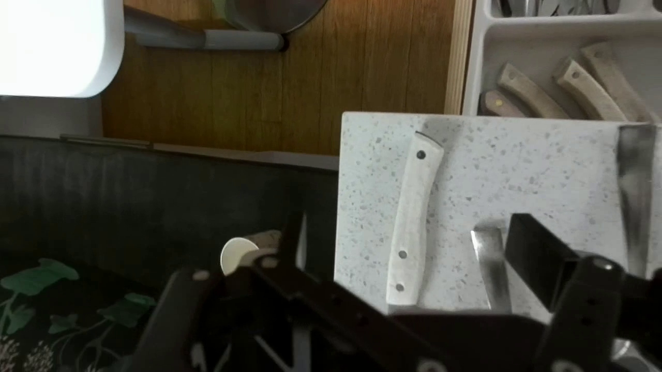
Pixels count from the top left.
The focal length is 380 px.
- the pale knife handle at column 407, row 242 real width (inches): 0.8
- the pale knife handle at column 407, row 242 long side (inches): 4.8
- the pale knife handle at column 407, row 242 camera distance (inches): 10.3
